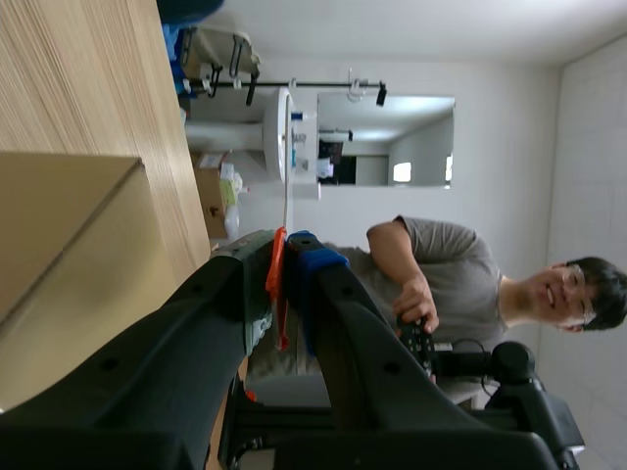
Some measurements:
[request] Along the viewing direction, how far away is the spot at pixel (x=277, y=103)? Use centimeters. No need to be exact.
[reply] approx. 204 centimeters
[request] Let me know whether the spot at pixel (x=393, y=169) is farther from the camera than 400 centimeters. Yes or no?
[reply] no
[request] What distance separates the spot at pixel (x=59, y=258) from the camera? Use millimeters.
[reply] approx. 105 millimeters
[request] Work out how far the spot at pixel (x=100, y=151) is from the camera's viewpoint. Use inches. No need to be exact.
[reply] approx. 12 inches
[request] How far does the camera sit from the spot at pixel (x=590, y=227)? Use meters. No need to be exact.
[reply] approx. 2.05 meters
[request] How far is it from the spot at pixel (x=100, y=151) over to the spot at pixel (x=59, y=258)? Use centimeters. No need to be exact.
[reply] approx. 23 centimeters
